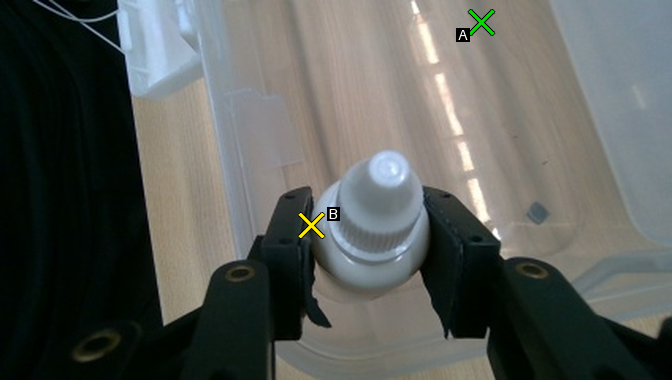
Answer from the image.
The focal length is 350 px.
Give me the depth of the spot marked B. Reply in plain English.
The depth of the spot marked B is 9.0 centimetres.
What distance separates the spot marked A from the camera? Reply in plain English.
In camera coordinates, the spot marked A has a depth of 23.2 centimetres.
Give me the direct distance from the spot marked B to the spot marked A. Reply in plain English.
The estimated distance from the spot marked A to the spot marked B is 21.4 centimetres.
